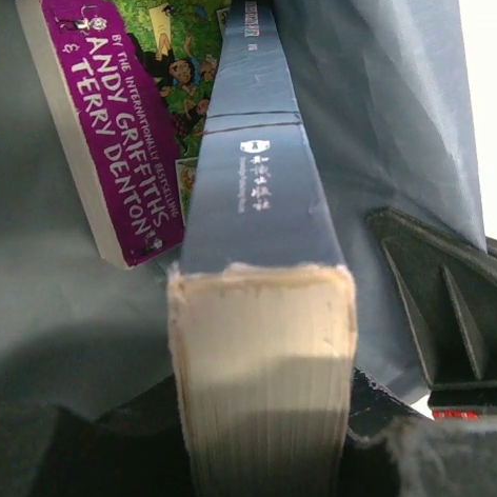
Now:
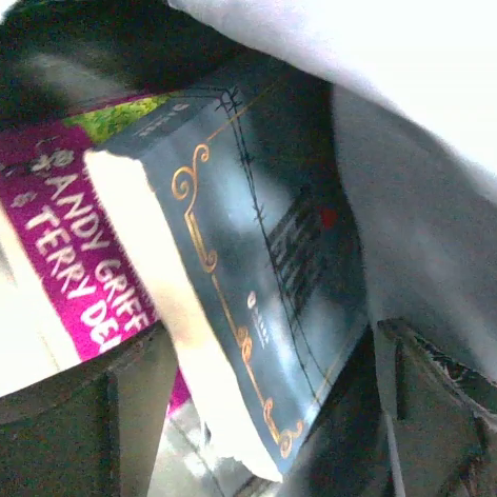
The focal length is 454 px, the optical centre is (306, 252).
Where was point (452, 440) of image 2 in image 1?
on the gripper
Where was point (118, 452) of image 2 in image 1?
on the gripper
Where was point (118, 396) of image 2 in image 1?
on the gripper
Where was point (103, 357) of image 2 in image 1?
on the gripper
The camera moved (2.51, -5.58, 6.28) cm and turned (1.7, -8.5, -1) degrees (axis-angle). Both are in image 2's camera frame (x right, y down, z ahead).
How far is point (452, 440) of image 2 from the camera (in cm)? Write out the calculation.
Same point in image 1: it moves with the camera, so can't triangulate
Estimated depth: about 8.3 cm
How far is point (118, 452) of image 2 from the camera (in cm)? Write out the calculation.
Same point in image 1: it moves with the camera, so can't triangulate
Estimated depth: about 9.7 cm
